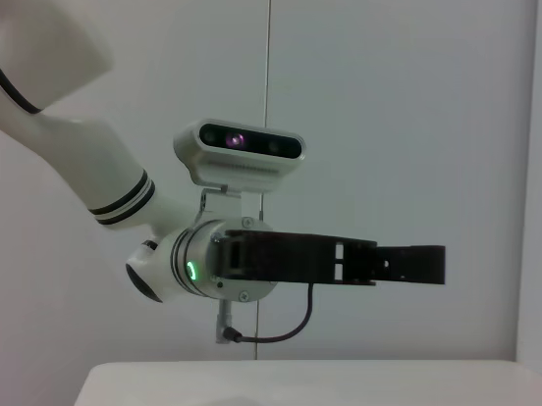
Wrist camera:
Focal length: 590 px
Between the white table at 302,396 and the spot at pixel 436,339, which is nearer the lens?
white table at 302,396

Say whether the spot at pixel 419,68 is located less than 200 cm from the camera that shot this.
Yes

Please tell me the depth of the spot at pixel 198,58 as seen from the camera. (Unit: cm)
74.6

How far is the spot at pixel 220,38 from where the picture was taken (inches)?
29.4

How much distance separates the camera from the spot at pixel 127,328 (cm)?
74.8

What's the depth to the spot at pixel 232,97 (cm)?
75.2

